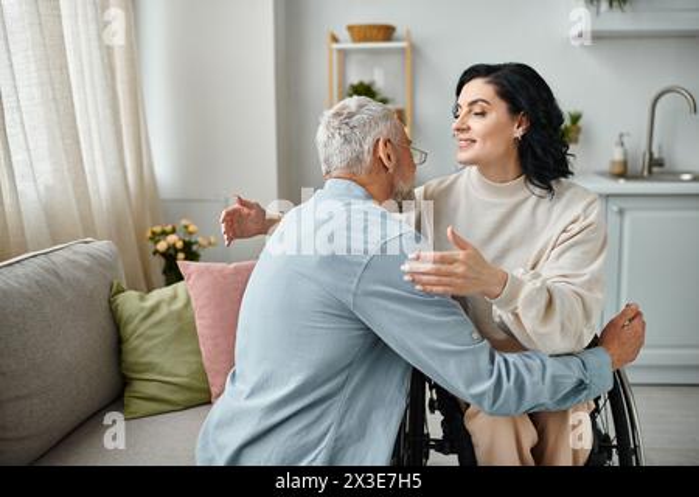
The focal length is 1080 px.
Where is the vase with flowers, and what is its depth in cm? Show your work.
Location: (177, 246)
Edges: (162, 257), (198, 230)
Span in pixels = sqrt((198 - 162)^2 + (257 - 230)^2) = 45 px
Physical span: about 17.9 cm
Depth = focal length * physical span / span in pixels = 1080 * 17.9 / 45 = 429.6 cm
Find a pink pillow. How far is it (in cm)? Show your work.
Location: (216, 312)
Edges: (216, 263), (216, 398)
Span in pixels = 398 - 263 = 135 px
Physical span: about 42.1 cm
Depth = focal length * physical span / span in pixels = 1080 * 42.1 / 135 = 336.8 cm
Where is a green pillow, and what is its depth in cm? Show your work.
Location: (159, 350)
Edges: (148, 294), (170, 410)
Span in pixels = sqrt((170 - 148)^2 + (410 - 294)^2) = 118 px
Physical span: about 36.4 cm
Depth = focal length * physical span / span in pixels = 1080 * 36.4 / 118 = 333.2 cm
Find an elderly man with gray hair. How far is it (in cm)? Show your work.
Location: (368, 322)
Edges: (241, 309), (639, 347)
Span in pixels = sqrt((639 - 241)^2 + (347 - 309)^2) = 400 px
Physical span: about 95.0 cm
Depth = focal length * physical span / span in pixels = 1080 * 95.0 / 400 = 256.5 cm
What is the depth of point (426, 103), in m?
5.435
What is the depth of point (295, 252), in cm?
257.5
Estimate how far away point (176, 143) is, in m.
5.027
